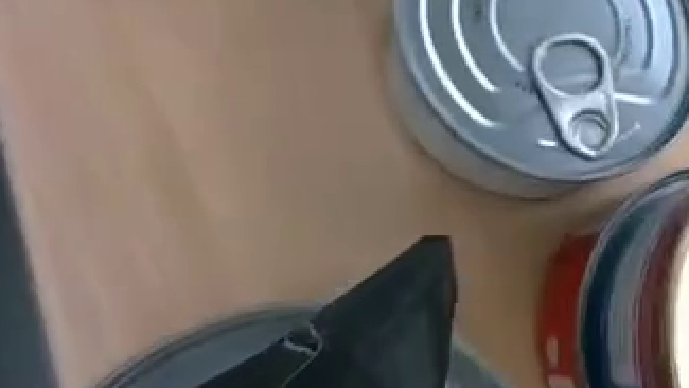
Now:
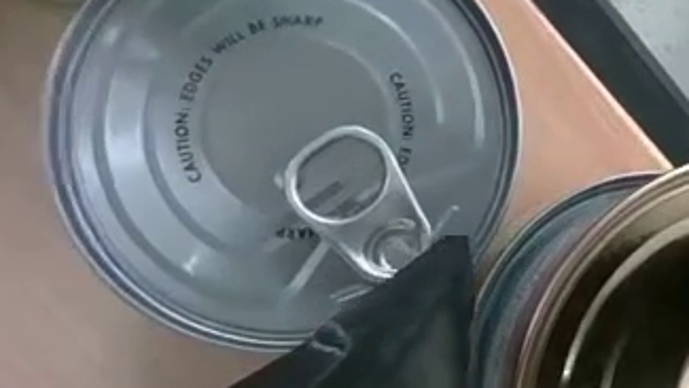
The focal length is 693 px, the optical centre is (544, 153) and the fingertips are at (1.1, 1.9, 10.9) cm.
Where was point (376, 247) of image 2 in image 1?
[577, 123]
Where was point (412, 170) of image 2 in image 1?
[618, 86]
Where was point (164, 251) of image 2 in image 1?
[442, 54]
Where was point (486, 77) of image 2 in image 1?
[684, 52]
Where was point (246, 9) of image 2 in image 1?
out of view
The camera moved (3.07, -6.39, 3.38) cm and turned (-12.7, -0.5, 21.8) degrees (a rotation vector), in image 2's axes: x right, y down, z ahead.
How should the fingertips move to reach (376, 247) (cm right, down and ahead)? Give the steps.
Same point in image 1: (577, 123)
Lens distortion: small
Corrected for the turn = (577, 123) rotated by (12.7, 0.5, -21.8) degrees = (541, -43)
Shift in y = -43 − 247 = -290 px
Pixels from centre = -43 − 153 = -196 px
Depth = (focal length × move down − pixels from centre × move ahead) ÷ shift = (693 × (-6.39) − (-196) × 3.38) ÷ (-290) = (-4428.27 − (-662.48)) ÷ (-290) = -3765.79 ÷ (-290) = 13.0 cm
Right of the camera = (x − centre x) × depth ÷ focal length = (376 − 544) × 13.0 ÷ 693 = -3.2 cm
Down from the camera = (y − centre y) × depth ÷ focal length = (247 − 153) × 13.0 ÷ 693 = 1.8 cm
From the fingertips = (right, down, depth) − fingertips = (-3.2, 1.8, 13.0) − (1.1, 1.9, 10.9) = (-4.3, -0.1, 2.1) cm
Would the fingertips close on that exact spot? no
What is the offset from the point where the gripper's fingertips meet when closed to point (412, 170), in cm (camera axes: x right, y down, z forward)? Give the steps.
Same point in image 1: (618, 86)
Lens distortion: small
Corrected for the turn = (618, 86) rotated by (12.7, 0.5, -21.8) degrees = (566, -97)
Shift in y = -97 − 170 = -267 px
Pixels from centre = -97 − 153 = -250 px
Depth = (focal length × move down − pixels from centre × move ahead) ÷ shift = (693 × (-6.39) − (-250) × 3.38) ÷ (-267) = (-4428.27 − (-845)) ÷ (-267) = -3583.27 ÷ (-267) = 13.4 cm
Right of the camera = (x − centre x) × depth ÷ focal length = (412 − 544) × 13.4 ÷ 693 = -2.6 cm
Down from the camera = (y − centre y) × depth ÷ focal length = (170 − 153) × 13.4 ÷ 693 = 0.3 cm
From the fingertips = (right, down, depth) − fingertips = (-2.6, 0.3, 13.4) − (1.1, 1.9, 10.9) = (-3.7, -1.6, 2.5) cm
Would the fingertips close on that exact spot? no
